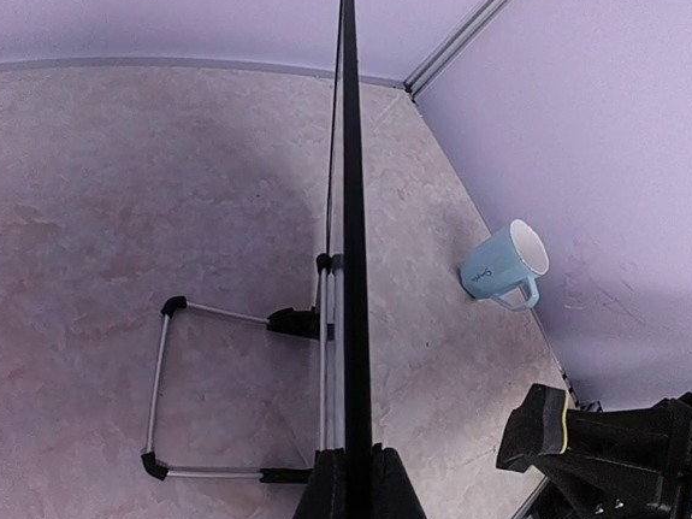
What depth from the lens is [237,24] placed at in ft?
1.713

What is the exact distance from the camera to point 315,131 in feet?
1.893

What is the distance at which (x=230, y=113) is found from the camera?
19.86 inches

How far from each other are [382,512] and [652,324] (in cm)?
72.7

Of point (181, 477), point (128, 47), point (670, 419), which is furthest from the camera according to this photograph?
point (128, 47)

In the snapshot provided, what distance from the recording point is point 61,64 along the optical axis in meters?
0.407

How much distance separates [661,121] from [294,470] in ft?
2.271

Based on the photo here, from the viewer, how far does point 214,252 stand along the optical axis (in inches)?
16.03

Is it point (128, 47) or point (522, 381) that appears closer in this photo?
point (128, 47)

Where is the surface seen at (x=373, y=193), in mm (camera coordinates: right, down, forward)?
(38, -92, 584)

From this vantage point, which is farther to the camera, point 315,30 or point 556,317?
point 556,317

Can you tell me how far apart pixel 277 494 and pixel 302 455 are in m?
0.044

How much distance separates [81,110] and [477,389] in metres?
0.582

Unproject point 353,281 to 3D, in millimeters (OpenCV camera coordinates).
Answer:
(2, 5, 106)

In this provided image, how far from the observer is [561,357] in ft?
2.377

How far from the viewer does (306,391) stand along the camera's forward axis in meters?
0.391

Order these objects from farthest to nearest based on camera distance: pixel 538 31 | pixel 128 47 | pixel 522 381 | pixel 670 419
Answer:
pixel 538 31
pixel 522 381
pixel 128 47
pixel 670 419

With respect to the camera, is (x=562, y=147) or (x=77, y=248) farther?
(x=562, y=147)

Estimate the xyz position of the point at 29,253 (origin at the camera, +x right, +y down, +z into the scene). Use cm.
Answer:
(-27.4, -0.4, 29.8)

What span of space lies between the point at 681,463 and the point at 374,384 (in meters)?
0.316

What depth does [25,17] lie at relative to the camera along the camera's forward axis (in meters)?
0.332

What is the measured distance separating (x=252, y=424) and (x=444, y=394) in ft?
0.793

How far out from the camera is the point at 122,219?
36.5 centimetres
